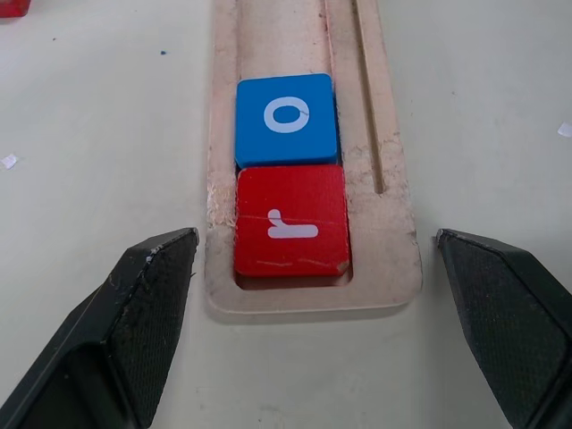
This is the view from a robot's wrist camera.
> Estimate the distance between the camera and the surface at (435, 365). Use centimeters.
9.0
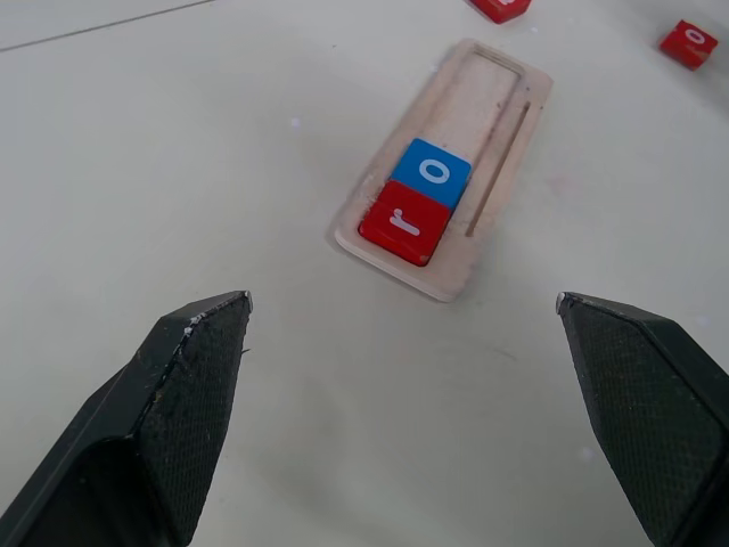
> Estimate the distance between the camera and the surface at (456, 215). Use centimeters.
20.5
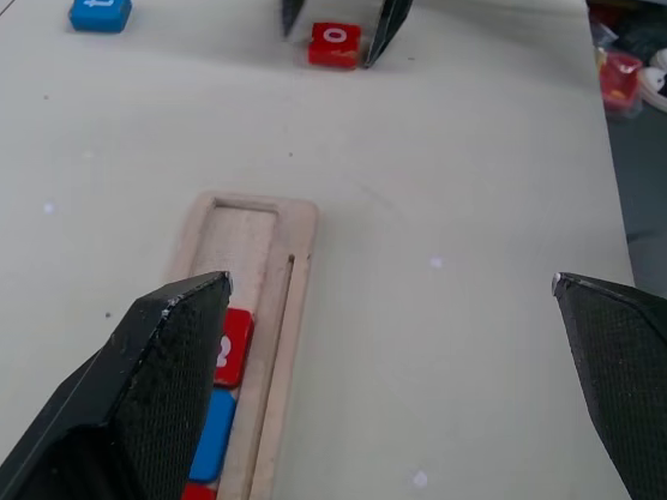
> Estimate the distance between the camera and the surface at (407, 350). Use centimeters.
19.8
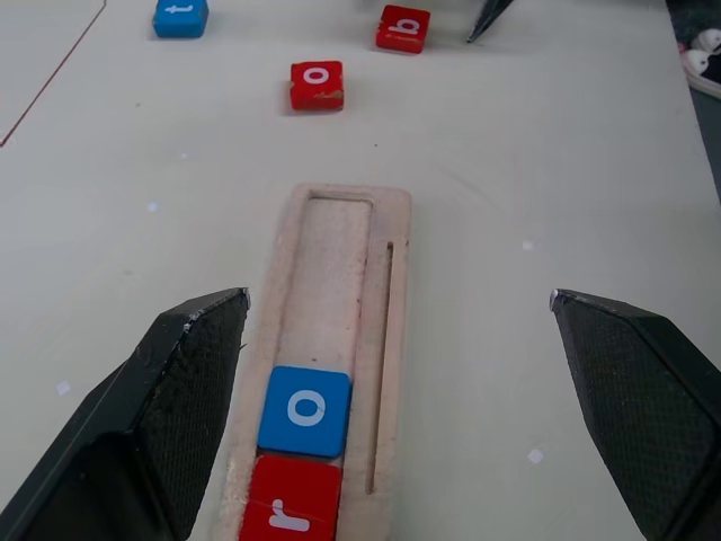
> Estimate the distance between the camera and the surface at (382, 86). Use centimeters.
26.4
